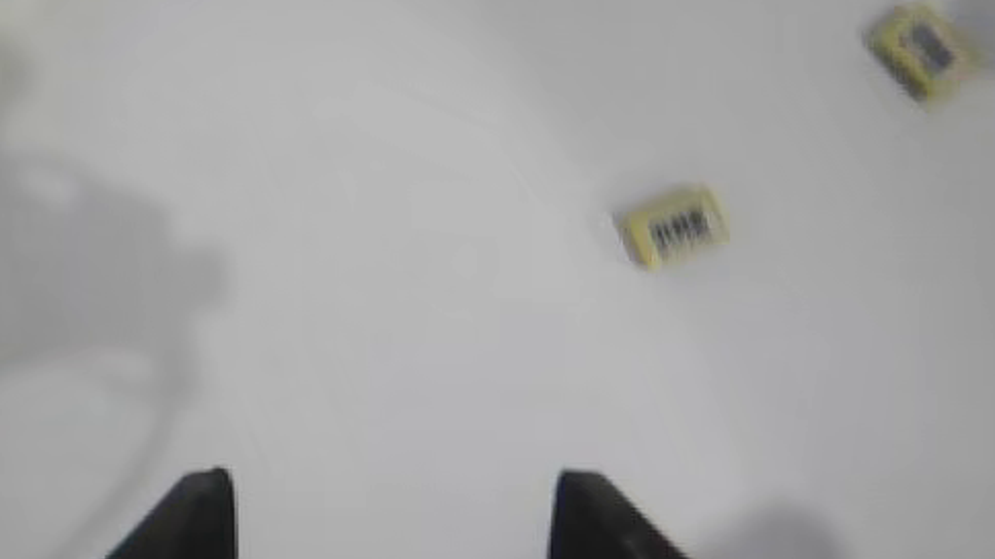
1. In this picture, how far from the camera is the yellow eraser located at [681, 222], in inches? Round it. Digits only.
14
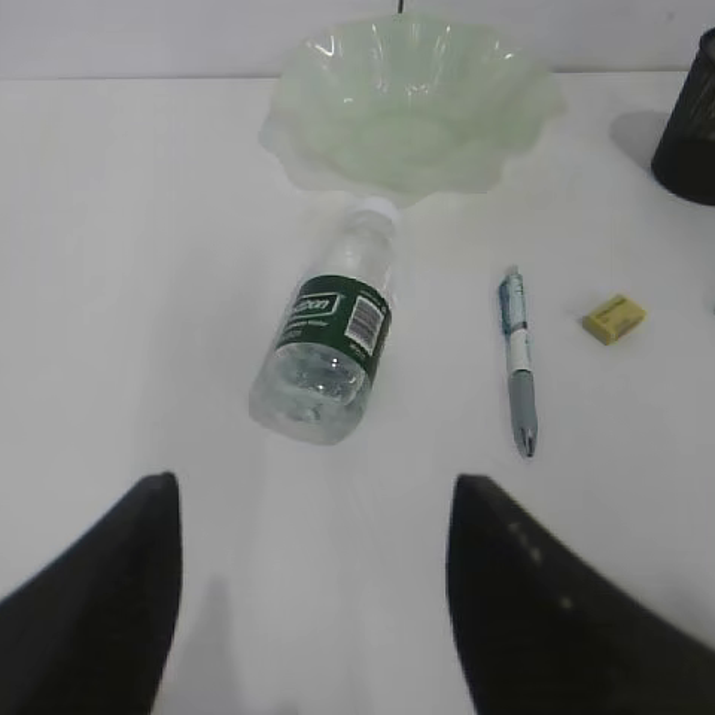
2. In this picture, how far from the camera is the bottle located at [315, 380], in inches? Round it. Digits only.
15
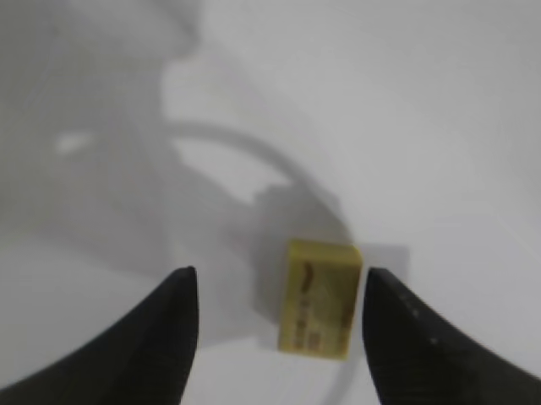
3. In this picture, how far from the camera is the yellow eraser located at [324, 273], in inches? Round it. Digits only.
5
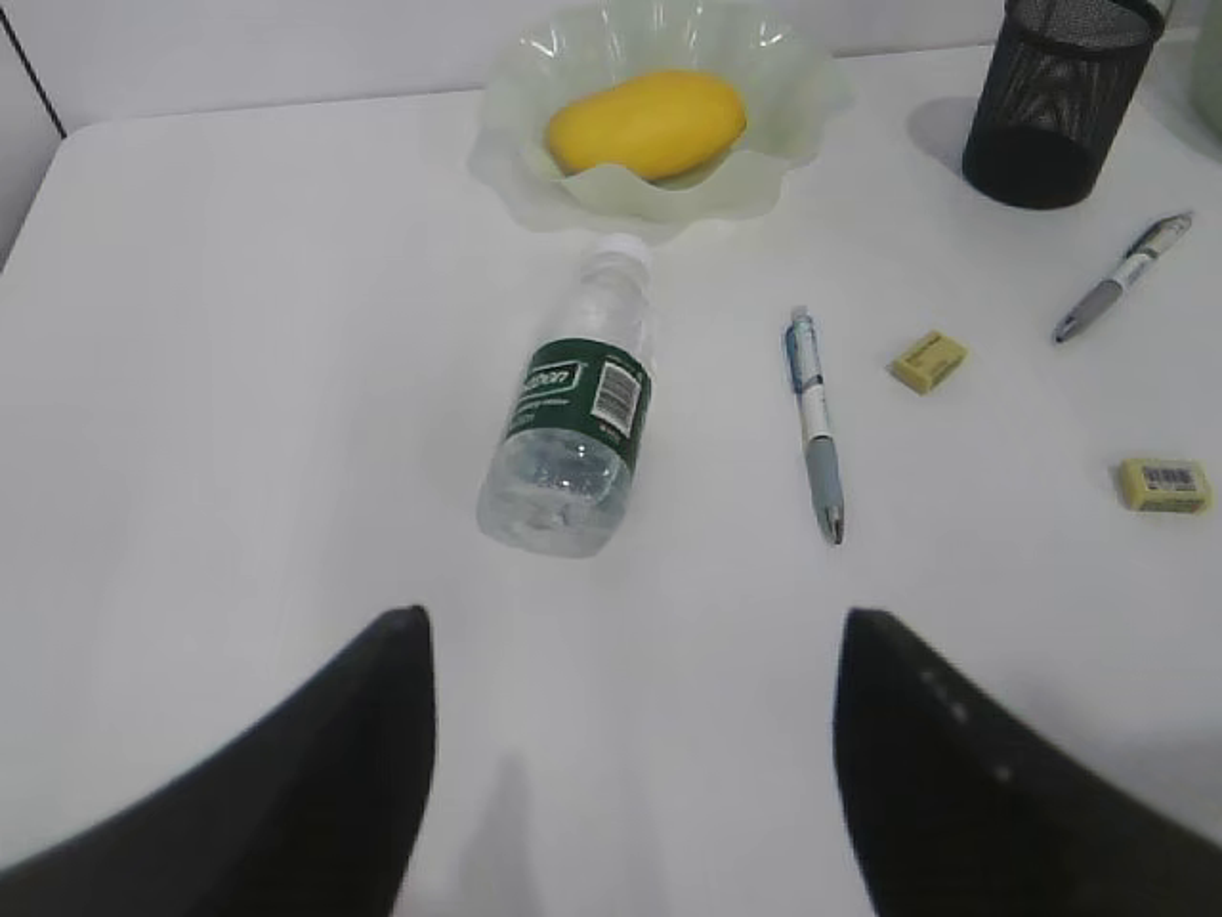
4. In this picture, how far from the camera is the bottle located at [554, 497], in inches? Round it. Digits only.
15
